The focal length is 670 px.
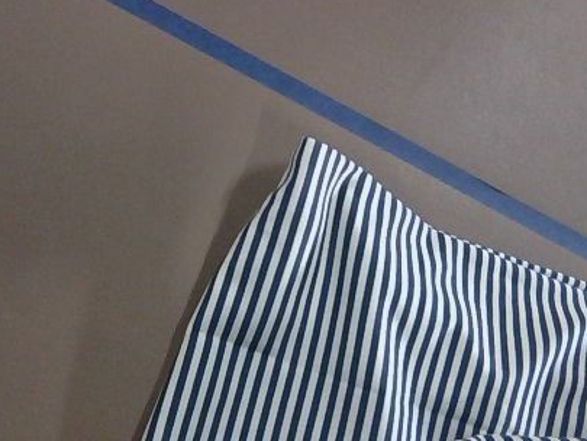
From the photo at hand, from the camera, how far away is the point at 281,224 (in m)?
0.27

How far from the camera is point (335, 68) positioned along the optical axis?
30.5 centimetres

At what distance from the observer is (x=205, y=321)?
26.7 cm

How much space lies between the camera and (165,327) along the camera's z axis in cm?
26.8

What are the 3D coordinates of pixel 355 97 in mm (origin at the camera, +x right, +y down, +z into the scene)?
(28, -55, 305)

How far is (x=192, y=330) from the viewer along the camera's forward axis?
0.872ft

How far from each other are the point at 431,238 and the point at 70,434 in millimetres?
166

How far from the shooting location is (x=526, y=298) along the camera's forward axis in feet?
0.97

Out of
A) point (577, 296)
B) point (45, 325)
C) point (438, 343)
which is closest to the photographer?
point (45, 325)

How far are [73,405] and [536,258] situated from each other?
0.21m

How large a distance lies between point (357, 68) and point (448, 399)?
0.15 metres

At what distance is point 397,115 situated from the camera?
1.012 ft

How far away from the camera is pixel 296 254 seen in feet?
0.90

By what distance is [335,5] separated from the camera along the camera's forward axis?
31.0 cm

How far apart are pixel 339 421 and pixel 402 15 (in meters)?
0.19

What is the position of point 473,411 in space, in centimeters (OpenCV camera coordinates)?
(7.4, 7.8, 28.0)

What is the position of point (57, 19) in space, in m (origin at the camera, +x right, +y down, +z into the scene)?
(-0.098, -0.083, 0.277)

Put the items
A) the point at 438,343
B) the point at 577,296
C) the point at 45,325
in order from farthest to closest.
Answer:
the point at 577,296 → the point at 438,343 → the point at 45,325

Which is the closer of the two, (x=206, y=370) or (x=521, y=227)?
(x=206, y=370)

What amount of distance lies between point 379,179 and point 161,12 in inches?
4.69

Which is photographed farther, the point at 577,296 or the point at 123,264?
the point at 577,296

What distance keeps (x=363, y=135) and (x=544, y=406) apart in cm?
14.0
